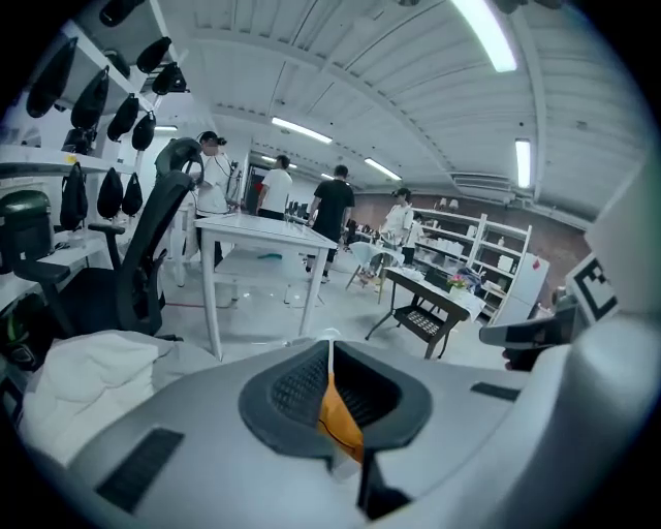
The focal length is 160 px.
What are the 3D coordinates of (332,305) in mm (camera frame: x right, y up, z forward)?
(35, -470, 1749)

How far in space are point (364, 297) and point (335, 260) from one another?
1620mm

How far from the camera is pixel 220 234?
20.92 inches

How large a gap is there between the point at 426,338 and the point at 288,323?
109.0 cm

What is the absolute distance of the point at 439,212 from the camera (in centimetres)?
330.6

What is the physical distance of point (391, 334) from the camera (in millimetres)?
1441

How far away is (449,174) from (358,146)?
2.286m

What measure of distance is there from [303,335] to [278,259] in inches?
19.07

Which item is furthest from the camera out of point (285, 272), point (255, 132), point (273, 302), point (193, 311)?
point (255, 132)

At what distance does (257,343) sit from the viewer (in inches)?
38.48

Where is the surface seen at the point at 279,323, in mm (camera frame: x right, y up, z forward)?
(-420, -506, 1242)

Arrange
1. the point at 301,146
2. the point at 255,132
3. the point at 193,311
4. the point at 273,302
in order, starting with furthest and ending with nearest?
the point at 301,146
the point at 255,132
the point at 273,302
the point at 193,311

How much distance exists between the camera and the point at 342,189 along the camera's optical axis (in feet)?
6.355

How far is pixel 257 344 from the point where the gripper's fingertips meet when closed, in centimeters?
112.1

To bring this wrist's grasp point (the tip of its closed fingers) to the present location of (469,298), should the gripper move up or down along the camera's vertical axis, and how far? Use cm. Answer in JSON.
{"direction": "down", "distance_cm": 20.0}

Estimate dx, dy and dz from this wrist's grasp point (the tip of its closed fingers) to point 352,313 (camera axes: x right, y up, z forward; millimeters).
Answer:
(257, -497, 1573)

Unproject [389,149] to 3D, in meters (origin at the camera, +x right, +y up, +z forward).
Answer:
(1.423, 2.694, 3.018)

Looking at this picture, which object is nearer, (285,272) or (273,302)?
(285,272)

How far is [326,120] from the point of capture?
2.500 m

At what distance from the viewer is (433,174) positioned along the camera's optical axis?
129.86 inches

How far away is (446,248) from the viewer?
10.296ft

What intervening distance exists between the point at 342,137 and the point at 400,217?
101.46 inches

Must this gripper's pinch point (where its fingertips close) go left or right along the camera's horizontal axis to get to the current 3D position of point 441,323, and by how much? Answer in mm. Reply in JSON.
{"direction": "right", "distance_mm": 955}

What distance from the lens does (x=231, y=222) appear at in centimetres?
61.0

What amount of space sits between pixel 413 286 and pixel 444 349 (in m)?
0.853

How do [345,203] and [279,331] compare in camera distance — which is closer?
[279,331]
